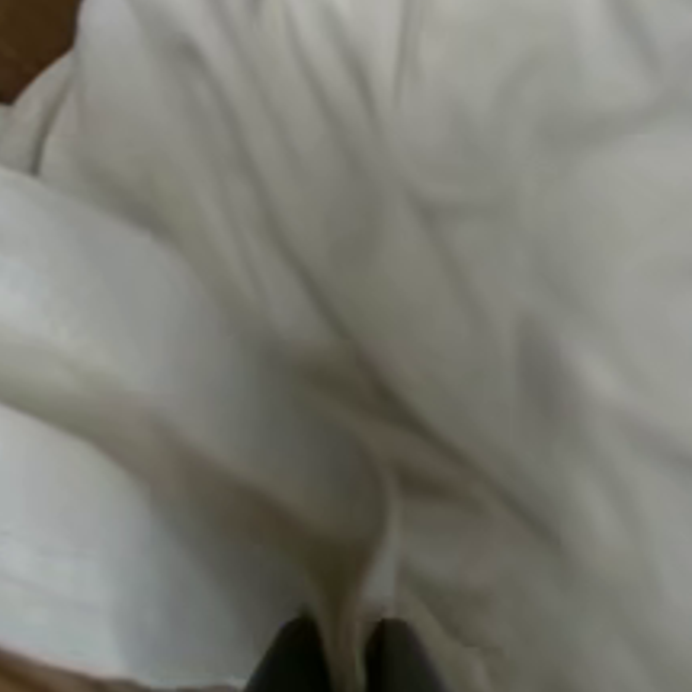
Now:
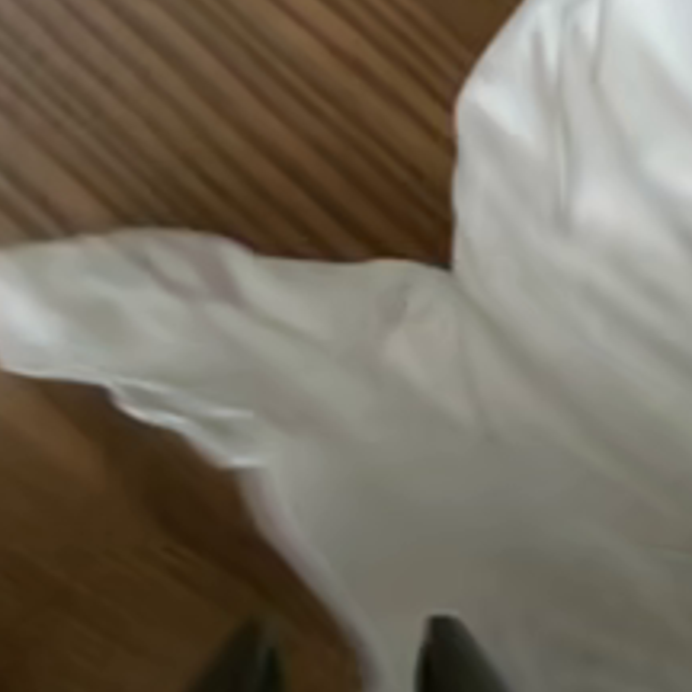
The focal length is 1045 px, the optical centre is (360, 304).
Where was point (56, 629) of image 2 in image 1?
out of view
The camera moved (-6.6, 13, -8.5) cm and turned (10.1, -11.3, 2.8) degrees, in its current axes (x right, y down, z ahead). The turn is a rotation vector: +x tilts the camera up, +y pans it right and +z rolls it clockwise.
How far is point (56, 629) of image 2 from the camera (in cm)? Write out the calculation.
Match in image 1: out of view, so can't triangulate
Depth by eye ≈ 28.4 cm
